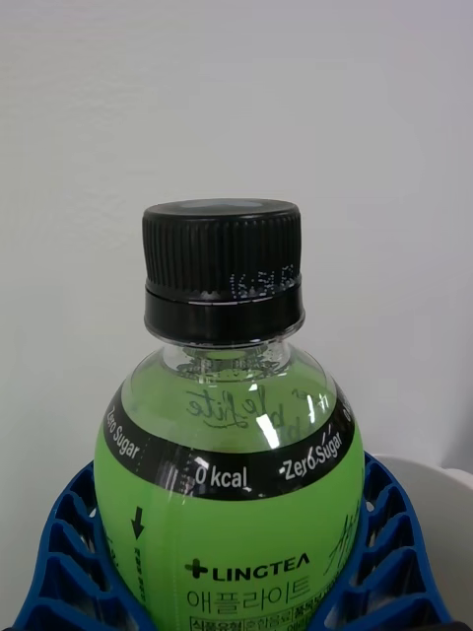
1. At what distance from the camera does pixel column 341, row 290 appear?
In this image, the depth of pixel column 341, row 290 is roughly 35.0 cm.
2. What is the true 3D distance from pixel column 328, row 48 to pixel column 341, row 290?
The estimated distance from pixel column 341, row 290 to pixel column 328, row 48 is 18.5 cm.
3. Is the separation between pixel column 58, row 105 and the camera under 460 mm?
yep
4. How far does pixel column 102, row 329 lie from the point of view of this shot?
In this image, the depth of pixel column 102, row 329 is roughly 22.7 cm.
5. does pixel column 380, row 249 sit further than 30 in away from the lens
nope
